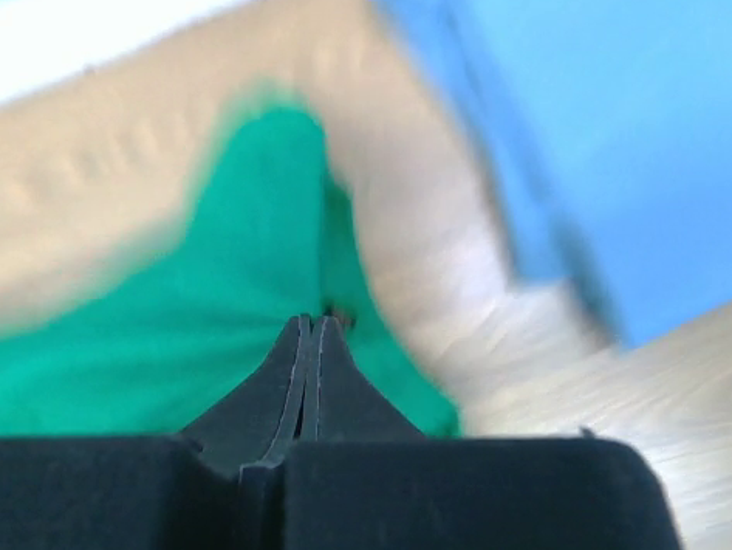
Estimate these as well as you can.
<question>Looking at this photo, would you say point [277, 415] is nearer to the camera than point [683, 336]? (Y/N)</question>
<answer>Y</answer>
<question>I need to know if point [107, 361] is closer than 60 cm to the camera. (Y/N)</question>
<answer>Y</answer>
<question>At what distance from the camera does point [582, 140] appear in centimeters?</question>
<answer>29.2 cm</answer>
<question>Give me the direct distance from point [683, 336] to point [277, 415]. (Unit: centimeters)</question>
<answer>29.0 cm</answer>
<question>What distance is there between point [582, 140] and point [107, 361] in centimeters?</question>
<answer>27.8 cm</answer>
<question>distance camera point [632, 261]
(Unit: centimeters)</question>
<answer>28.6 cm</answer>
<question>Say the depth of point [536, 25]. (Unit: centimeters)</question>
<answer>29.6 cm</answer>
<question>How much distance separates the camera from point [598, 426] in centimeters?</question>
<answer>32.0 cm</answer>
